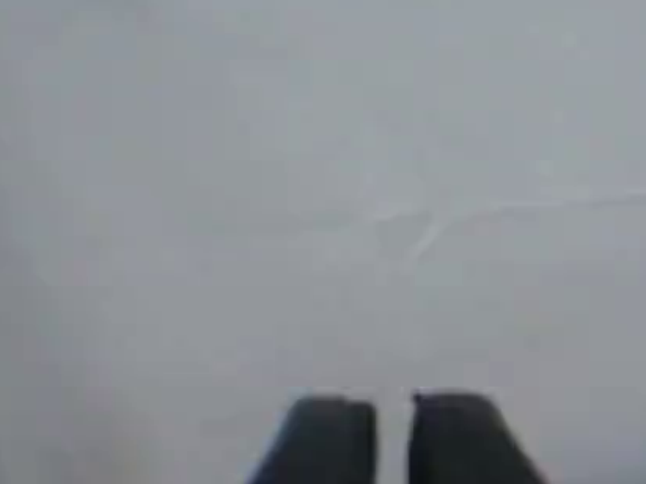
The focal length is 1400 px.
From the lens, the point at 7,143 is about 29.4 inches away.
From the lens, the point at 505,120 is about 27.4 inches away.
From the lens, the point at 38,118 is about 29.0 inches away.
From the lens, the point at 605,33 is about 26.6 inches away.
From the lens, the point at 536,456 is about 29.5 inches away.
